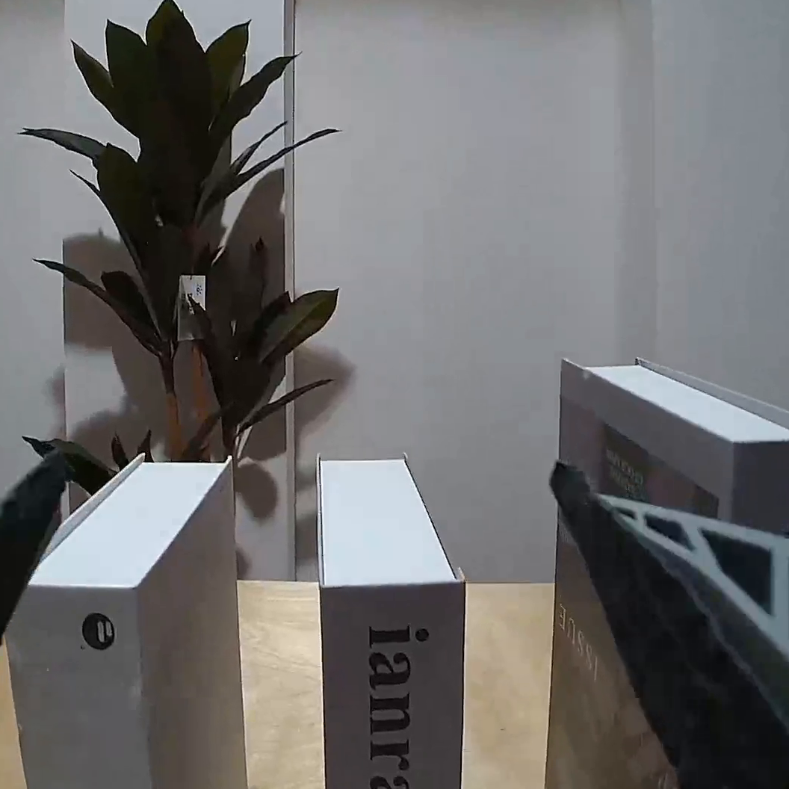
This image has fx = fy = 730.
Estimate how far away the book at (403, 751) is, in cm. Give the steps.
Actual size ≈ 4.5 cm
Edges: (324, 753), (461, 750)
Size in the image = √((461 − 324)² + (753 − 750)²) = 137 px
Depth = focal length × actual size / size in the image = 730 × 4.5 / 137 = 24.0 cm
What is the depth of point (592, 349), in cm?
172.6
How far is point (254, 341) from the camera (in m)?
1.51
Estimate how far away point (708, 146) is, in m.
1.51
